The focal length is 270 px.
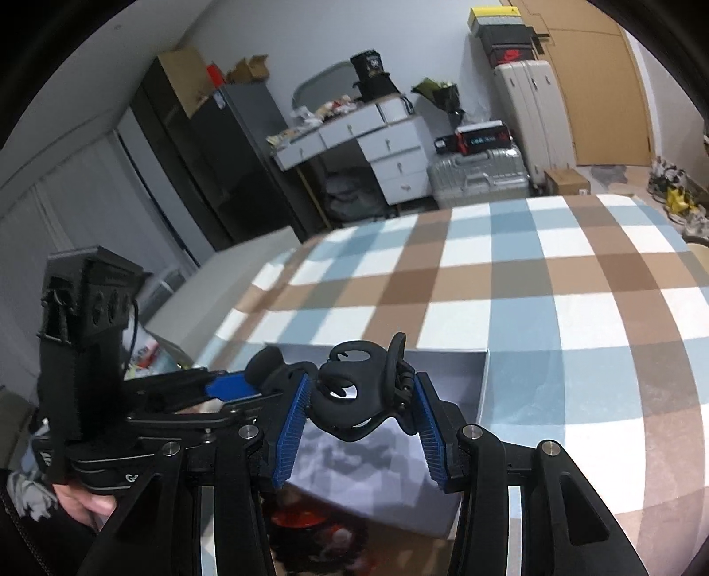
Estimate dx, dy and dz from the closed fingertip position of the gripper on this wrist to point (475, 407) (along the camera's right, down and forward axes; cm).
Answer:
(7.5, 3.0, 3.4)

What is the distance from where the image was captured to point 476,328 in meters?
0.223

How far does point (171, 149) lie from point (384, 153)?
2067 millimetres

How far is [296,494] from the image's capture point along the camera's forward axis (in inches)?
6.37

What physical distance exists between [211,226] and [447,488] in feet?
9.428

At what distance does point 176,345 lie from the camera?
38.3 cm

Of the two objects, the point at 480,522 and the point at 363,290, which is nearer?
the point at 480,522

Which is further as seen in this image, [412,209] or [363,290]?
[412,209]

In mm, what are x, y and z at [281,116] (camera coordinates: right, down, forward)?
(-647, -1529, 1725)

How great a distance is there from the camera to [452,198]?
1176 millimetres

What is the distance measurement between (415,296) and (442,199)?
109.5 centimetres

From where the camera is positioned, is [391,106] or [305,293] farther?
[391,106]

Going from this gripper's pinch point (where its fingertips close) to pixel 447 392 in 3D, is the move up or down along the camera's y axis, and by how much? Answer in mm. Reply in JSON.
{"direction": "down", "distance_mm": 20}

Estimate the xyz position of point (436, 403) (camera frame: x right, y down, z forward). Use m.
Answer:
(0.026, 0.034, 0.091)

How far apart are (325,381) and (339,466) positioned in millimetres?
107

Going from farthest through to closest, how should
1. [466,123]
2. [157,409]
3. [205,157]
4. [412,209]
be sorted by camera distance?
[205,157] → [412,209] → [466,123] → [157,409]

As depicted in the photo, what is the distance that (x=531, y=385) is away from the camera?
0.161 metres

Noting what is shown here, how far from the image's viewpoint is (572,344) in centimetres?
16.5

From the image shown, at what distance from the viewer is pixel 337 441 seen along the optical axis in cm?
19.4

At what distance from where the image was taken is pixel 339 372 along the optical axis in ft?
0.362

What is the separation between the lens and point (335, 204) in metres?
1.809

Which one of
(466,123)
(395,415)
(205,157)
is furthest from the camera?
(205,157)

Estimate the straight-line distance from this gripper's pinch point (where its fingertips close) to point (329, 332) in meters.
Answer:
0.184

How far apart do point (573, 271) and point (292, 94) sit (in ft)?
7.355

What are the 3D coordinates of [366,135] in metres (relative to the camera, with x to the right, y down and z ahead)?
(0.026, -0.964, 1.310)

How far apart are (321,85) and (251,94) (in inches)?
21.36

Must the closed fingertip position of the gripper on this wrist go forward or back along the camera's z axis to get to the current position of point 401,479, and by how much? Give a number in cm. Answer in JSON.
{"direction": "forward", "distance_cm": 2.3}
